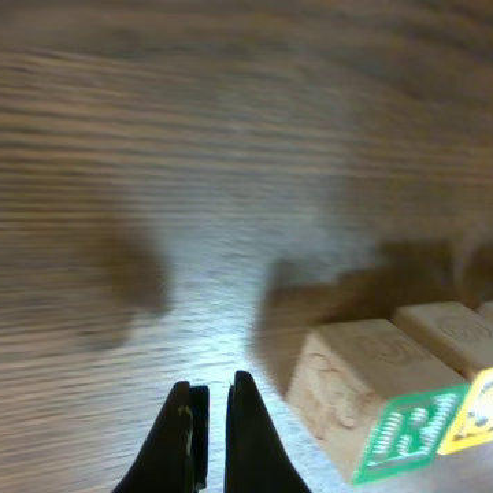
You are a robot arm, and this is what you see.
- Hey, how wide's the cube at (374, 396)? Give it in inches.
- About 1.7 inches across.
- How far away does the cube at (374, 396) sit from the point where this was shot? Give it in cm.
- Its depth is about 10.3 centimeters.
